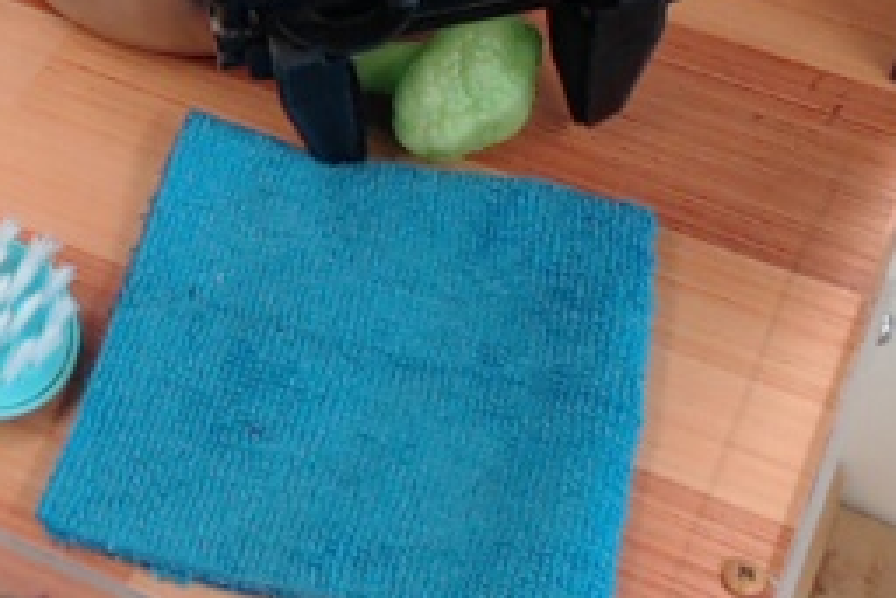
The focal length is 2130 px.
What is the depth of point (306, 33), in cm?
41.9
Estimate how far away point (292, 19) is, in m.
0.420
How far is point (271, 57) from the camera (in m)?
0.426
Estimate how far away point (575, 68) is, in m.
0.456
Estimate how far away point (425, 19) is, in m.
0.428
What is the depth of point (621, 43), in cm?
42.9
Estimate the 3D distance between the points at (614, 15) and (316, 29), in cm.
5.9
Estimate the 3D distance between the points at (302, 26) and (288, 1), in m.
0.006
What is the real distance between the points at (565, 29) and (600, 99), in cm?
1.9
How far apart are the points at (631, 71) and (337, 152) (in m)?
0.063
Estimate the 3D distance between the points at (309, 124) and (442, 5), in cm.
3.7
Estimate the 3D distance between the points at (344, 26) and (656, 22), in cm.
6.2
